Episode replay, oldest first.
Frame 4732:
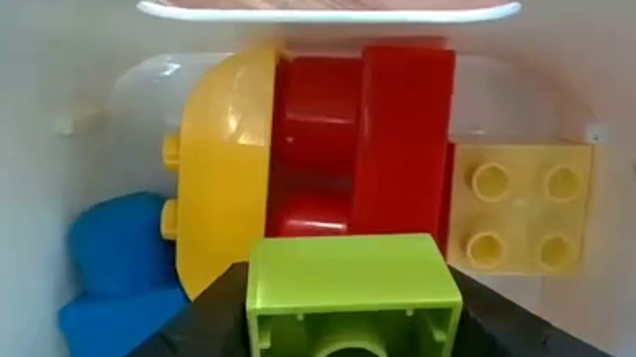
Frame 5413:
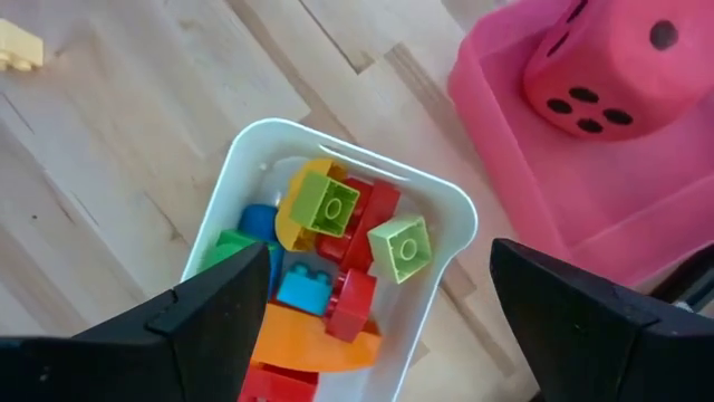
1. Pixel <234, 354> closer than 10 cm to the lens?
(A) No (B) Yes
(B) Yes
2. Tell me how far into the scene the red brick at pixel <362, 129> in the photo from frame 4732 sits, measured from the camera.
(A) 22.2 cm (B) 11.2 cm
(B) 11.2 cm
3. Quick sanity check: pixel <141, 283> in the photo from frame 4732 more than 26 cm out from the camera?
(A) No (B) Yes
(A) No
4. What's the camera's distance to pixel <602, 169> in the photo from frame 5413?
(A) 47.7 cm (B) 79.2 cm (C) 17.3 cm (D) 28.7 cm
(D) 28.7 cm
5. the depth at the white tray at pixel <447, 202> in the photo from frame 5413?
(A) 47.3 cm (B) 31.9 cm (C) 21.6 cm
(C) 21.6 cm
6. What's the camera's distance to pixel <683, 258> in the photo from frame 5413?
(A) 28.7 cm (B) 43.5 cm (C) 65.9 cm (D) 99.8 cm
(A) 28.7 cm
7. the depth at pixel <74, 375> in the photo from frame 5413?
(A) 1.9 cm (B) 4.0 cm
(B) 4.0 cm
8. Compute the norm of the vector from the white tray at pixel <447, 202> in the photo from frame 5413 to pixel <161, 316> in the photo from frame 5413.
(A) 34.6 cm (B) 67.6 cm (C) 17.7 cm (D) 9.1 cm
(C) 17.7 cm
